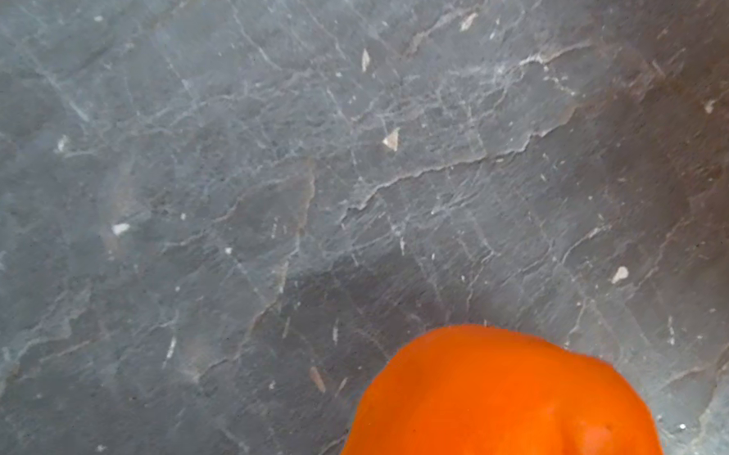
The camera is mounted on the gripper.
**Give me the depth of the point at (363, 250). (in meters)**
0.160

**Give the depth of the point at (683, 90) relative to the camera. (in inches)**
6.1

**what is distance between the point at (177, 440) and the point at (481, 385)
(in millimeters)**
98

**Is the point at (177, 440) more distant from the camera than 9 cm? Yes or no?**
yes

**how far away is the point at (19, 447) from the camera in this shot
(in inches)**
6.4

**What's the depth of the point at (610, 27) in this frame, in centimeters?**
16.3

